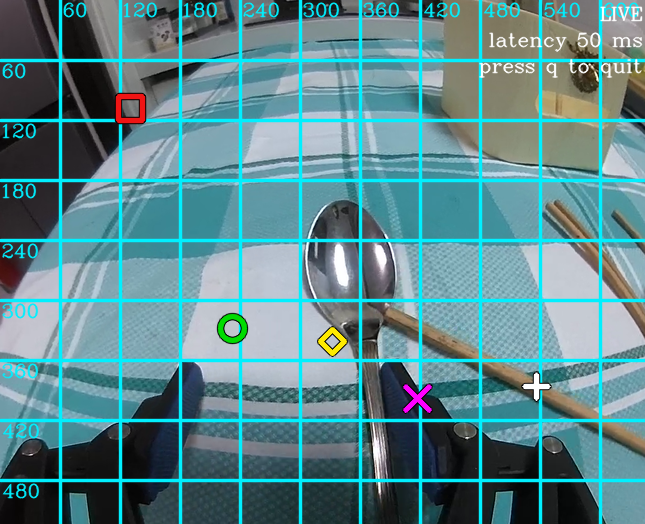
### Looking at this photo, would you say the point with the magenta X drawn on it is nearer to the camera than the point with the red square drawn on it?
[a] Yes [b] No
[a]

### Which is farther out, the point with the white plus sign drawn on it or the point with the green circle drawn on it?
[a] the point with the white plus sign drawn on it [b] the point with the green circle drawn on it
[b]

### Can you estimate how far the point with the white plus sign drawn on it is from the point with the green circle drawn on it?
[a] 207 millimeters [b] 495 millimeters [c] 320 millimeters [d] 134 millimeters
[d]

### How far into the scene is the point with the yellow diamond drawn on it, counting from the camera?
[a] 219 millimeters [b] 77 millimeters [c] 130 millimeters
[c]

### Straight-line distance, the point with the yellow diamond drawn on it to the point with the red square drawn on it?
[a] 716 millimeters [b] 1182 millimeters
[a]

